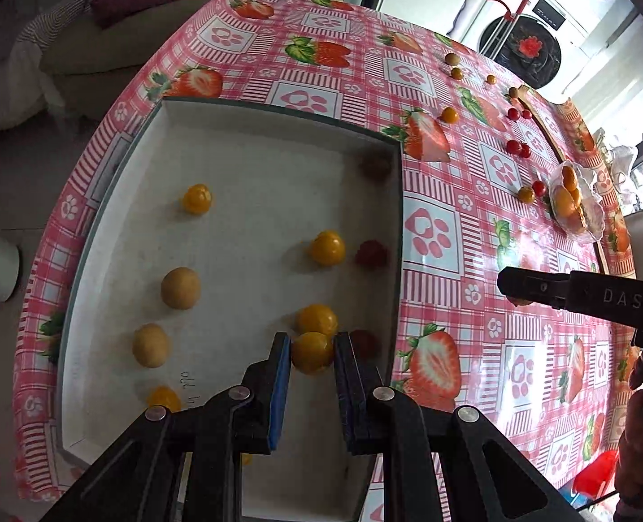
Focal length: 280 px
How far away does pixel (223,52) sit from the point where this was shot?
0.255 m.
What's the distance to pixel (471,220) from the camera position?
Somewhere near 0.244 m.
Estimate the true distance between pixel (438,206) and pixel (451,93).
0.225 m or so.
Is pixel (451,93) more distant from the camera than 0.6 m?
No
